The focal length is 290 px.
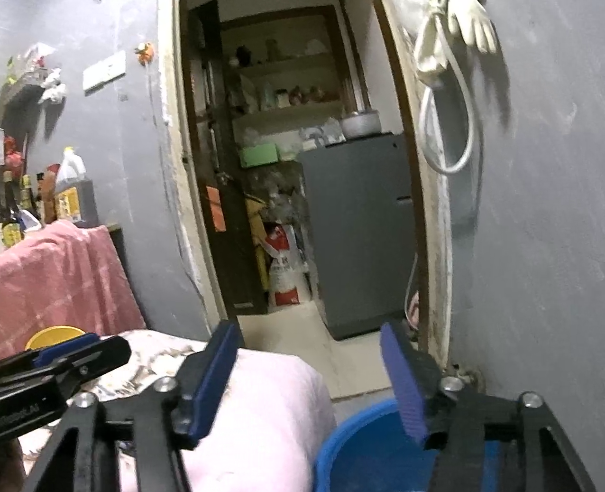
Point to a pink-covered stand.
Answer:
(50, 275)

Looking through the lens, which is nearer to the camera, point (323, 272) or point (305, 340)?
point (323, 272)

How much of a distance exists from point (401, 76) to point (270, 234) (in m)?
1.161

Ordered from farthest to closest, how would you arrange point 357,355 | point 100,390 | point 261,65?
point 261,65 → point 357,355 → point 100,390

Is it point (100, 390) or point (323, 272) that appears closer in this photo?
point (100, 390)

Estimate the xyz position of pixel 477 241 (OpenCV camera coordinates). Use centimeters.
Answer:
(52.5, -1.7, 76.3)

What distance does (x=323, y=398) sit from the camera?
16.17 inches

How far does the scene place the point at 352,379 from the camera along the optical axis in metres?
1.010

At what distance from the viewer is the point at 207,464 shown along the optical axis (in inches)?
9.22

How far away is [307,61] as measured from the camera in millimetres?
1773

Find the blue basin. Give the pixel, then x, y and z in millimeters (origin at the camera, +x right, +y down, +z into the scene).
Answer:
[348,465], at (66, 315, 328)

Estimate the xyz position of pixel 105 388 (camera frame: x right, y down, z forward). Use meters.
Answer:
(-0.316, 0.225, 0.344)

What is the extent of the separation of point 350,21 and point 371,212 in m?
1.427

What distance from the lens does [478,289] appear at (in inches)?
30.83

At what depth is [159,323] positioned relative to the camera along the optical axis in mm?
818

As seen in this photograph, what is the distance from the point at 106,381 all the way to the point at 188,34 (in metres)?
1.035

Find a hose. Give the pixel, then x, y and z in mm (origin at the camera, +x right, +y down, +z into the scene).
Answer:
(472, 120), at (429, -322, 601)

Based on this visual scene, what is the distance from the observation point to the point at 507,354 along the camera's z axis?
0.635m

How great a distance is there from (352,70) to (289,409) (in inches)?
79.30

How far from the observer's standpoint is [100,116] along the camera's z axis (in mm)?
673
